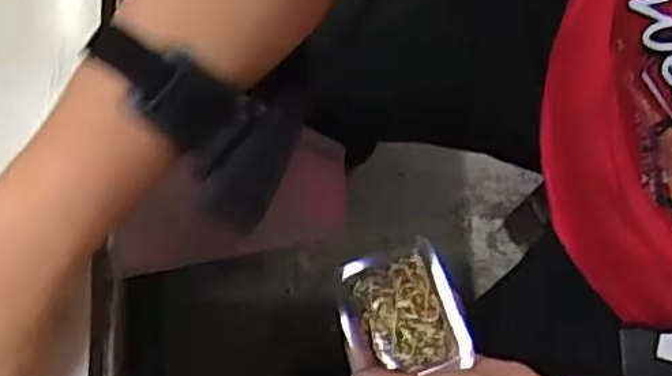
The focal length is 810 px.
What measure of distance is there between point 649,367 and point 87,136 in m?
0.34

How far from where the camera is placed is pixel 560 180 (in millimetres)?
550

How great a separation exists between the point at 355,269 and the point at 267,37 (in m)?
0.23

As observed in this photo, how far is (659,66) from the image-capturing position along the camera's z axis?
33.7cm

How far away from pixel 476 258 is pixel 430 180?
13.0 cm

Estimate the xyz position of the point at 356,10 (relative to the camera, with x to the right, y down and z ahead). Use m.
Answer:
(0.012, -0.106, 0.482)

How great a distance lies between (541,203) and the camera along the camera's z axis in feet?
3.20

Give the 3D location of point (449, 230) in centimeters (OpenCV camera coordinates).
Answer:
(16.7, 6.3, 119.2)

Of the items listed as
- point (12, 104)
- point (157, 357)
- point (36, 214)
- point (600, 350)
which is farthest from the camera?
point (157, 357)

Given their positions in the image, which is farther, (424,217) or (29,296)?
(424,217)

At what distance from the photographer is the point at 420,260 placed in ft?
1.82

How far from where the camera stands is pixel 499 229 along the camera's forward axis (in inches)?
45.79

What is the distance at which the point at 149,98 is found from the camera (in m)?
0.34

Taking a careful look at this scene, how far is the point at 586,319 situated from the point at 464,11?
306mm

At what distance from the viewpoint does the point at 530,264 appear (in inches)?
26.49

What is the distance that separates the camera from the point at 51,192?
0.34 meters

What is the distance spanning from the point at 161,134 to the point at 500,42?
0.27m

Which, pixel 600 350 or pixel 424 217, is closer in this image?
pixel 600 350

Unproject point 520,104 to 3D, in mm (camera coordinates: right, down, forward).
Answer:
(132, -60, 579)

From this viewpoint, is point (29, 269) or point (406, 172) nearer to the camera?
point (29, 269)

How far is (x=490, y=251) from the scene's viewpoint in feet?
3.78

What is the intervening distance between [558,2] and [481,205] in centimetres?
69.1

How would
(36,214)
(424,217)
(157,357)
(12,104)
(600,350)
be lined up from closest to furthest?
(36,214) < (12,104) < (600,350) < (157,357) < (424,217)
